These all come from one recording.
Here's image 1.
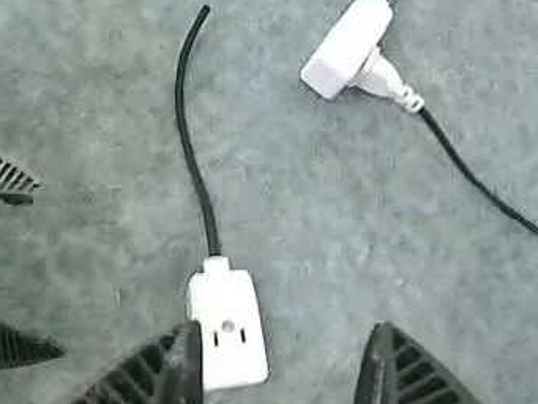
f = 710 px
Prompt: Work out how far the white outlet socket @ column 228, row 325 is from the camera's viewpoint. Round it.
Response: Around 12 inches

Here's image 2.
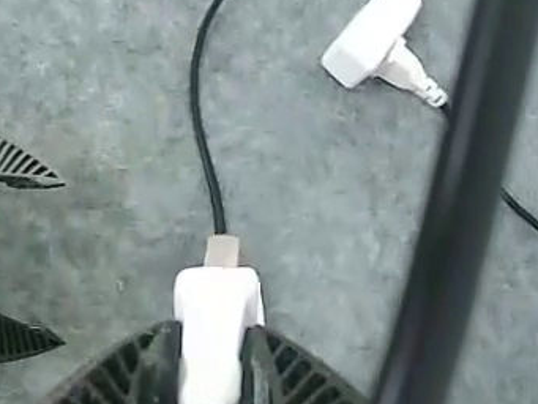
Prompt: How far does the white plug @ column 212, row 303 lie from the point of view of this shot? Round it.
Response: Around 6 inches

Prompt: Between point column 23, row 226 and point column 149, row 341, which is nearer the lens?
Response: Point column 149, row 341

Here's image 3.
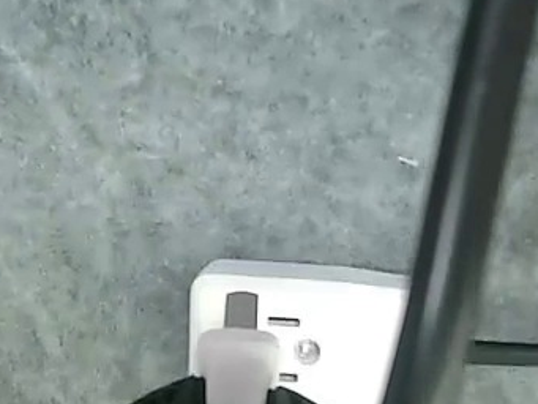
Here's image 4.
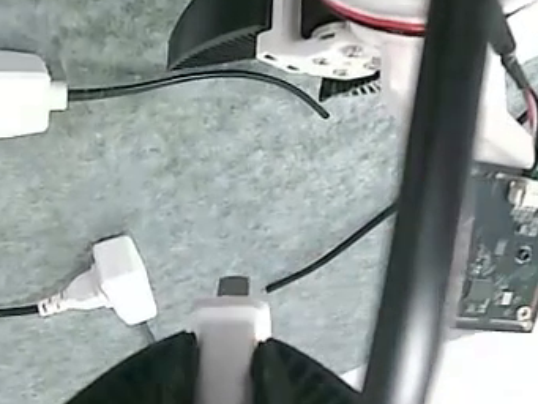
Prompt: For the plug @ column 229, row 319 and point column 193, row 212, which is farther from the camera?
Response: Point column 193, row 212

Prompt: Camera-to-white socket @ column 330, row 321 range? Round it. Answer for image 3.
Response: Around 6 inches

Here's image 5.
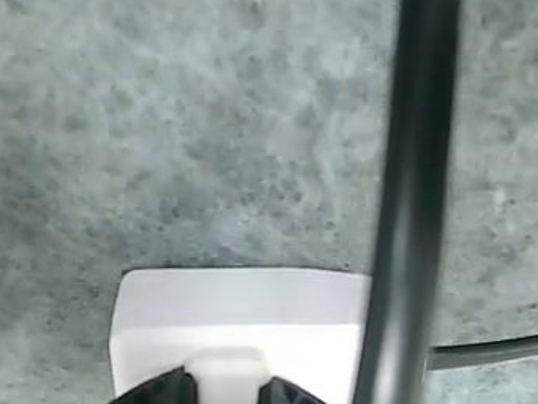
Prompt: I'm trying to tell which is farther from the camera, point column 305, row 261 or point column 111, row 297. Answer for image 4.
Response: Point column 305, row 261

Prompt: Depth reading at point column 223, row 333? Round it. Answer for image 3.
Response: Around 5 inches

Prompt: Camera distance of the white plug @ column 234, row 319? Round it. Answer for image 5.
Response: Around 4 inches

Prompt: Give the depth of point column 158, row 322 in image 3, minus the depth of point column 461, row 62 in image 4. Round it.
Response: 4 inches

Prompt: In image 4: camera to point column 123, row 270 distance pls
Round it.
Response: Around 14 inches

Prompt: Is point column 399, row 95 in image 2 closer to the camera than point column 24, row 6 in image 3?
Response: No

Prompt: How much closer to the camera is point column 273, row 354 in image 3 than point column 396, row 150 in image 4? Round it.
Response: 11 inches

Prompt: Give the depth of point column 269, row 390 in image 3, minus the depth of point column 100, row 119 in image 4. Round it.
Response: -8 inches

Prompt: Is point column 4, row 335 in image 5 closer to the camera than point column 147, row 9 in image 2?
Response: Yes

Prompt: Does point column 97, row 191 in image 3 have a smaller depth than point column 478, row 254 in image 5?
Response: No

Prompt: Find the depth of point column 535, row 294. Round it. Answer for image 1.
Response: Around 14 inches

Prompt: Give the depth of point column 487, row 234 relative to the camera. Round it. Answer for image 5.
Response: Around 5 inches

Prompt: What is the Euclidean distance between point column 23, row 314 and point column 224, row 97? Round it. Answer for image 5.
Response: Around 2 inches

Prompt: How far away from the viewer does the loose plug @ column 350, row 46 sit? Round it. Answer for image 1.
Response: Around 13 inches

